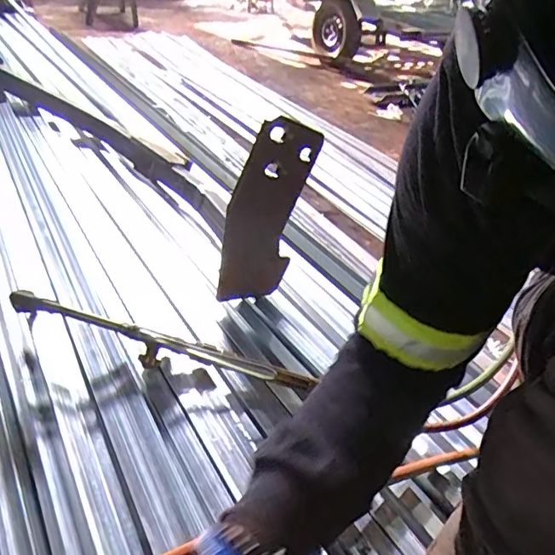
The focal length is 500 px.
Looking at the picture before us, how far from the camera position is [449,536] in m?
0.497

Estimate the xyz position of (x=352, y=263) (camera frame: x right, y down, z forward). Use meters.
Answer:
(0.357, -0.067, 2.372)

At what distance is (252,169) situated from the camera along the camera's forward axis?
0.676 meters

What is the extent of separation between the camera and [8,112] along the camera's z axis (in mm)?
1207

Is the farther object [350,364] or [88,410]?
[88,410]

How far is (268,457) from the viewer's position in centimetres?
35.8

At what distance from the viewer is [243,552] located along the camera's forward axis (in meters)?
0.295

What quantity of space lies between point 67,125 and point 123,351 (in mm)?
896

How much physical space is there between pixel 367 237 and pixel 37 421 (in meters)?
1.887

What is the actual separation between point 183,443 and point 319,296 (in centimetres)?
72.3

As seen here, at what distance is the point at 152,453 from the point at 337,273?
6.104 feet

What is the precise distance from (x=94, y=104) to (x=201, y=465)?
1.997 metres

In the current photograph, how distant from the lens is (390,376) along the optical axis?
0.403m

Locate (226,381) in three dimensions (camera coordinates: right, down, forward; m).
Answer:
(-0.066, 0.134, 0.644)

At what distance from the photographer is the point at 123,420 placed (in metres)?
0.570

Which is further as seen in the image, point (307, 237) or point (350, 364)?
point (307, 237)

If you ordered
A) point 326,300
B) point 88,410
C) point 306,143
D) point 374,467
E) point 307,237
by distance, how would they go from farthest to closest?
point 307,237, point 326,300, point 306,143, point 88,410, point 374,467

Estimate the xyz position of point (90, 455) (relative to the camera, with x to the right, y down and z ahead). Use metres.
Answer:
(-0.200, 0.191, 0.535)

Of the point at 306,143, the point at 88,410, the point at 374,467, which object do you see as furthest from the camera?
the point at 306,143

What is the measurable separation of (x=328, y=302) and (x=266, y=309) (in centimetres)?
38.7

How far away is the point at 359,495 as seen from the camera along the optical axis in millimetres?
375

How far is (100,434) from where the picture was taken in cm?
56.9
